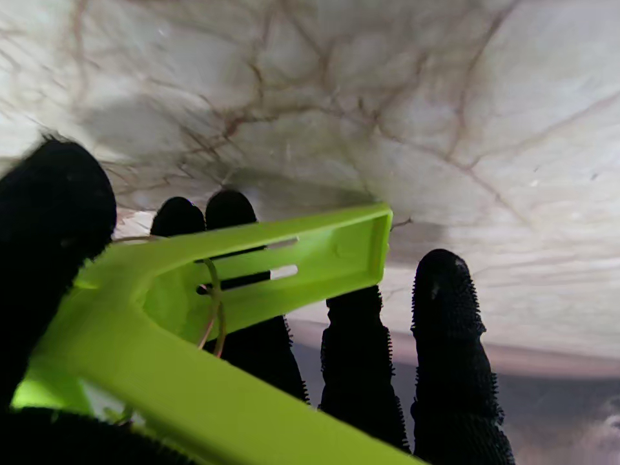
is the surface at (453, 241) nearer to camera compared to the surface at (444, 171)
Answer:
No
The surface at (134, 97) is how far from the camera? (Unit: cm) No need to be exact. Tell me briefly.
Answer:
It's 8 centimeters away.
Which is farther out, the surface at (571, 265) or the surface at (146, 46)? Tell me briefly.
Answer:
Looks like the surface at (571, 265).
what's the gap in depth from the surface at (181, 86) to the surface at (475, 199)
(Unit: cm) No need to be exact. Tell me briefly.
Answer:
3 centimeters, approximately.
